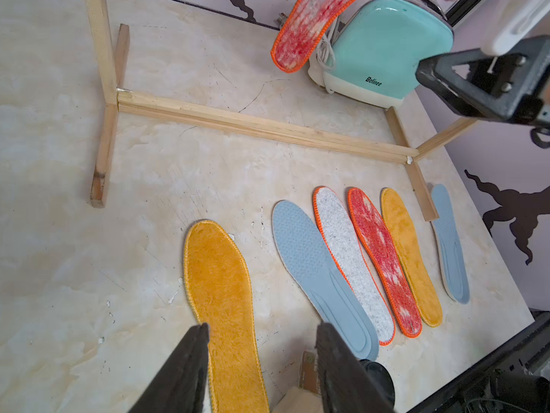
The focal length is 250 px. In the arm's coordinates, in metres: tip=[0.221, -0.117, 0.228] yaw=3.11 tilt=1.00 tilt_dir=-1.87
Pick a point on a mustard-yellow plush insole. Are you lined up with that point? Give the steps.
Mustard-yellow plush insole: at (216, 270)
Where the gripper would land if lowered vertically: (181, 338)
Gap right in the picture ≈ 0.032 m
Gap up in the picture ≈ 0.070 m
Picture right, in the arm's axes = (cos(yaw), sin(yaw)) = (cos(3.11), sin(3.11)) = (-1.000, 0.032)
Picture up, in the arm's axes = (-sin(yaw), cos(yaw)) = (-0.032, -1.000)
Move = gap right × picture right + gap up × picture up = 0.032 × (-1.000, 0.032) + 0.070 × (-0.032, -1.000) = (-0.034, -0.069) m
Target = tip + move = (0.221, -0.117) + (-0.034, -0.069) = (0.187, -0.186) m
Length of the move = √((-0.034)² + (-0.069)²) = 0.077 m
Lined up (within 0.02 m)? 0.077 ≥ 0.02, so no
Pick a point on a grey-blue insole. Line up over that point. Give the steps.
Grey-blue insole: at (301, 248)
Where the gripper would land if lowered vertically: (181, 338)
Gap right in the picture ≈ 0.161 m
Gap up in the picture ≈ 0.111 m
Picture right, in the arm's axes = (cos(yaw), sin(yaw)) = (cos(3.11), sin(3.11)) = (-1.000, 0.032)
Picture up, in the arm's axes = (-sin(yaw), cos(yaw)) = (-0.032, -1.000)
Move = gap right × picture right + gap up × picture up = 0.161 × (-1.000, 0.032) + 0.111 × (-0.032, -1.000) = (-0.165, -0.106) m
Target = tip + move = (0.221, -0.117) + (-0.165, -0.106) = (0.056, -0.223) m
Length of the move = √((-0.165)² + (-0.106)²) = 0.196 m
Lined up already (within 0.02 m)? 0.196 ≥ 0.02, so no
